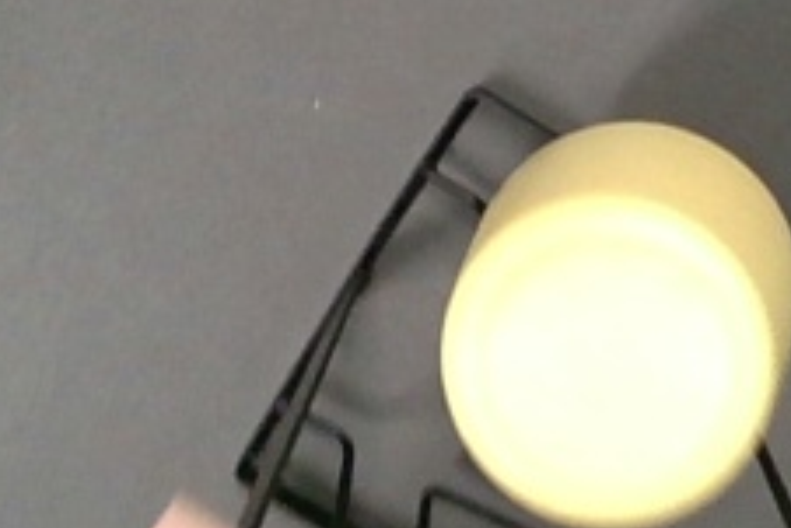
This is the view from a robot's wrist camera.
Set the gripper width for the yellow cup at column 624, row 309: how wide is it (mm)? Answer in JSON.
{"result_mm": 56}
